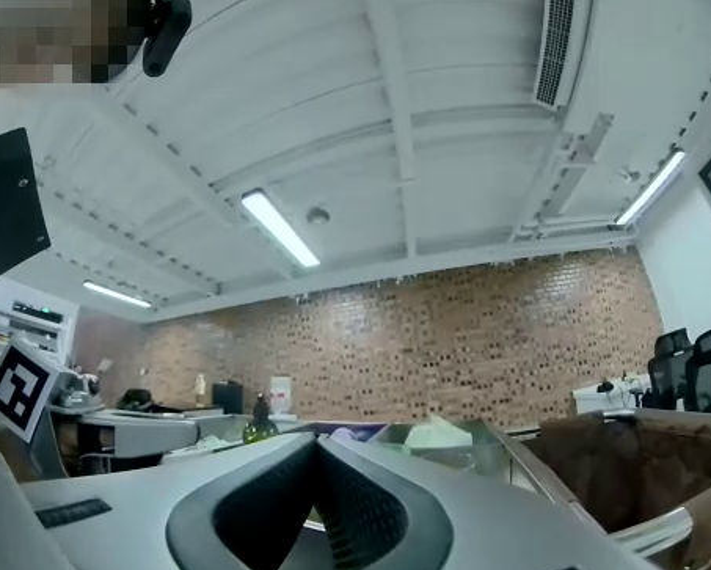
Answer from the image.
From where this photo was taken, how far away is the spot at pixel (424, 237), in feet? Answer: 12.6 feet
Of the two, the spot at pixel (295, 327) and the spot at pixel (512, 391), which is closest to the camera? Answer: the spot at pixel (512, 391)
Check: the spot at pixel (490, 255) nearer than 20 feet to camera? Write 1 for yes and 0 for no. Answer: 1
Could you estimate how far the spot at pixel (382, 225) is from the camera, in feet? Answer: 11.6 feet
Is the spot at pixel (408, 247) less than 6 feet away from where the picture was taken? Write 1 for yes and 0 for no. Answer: 0
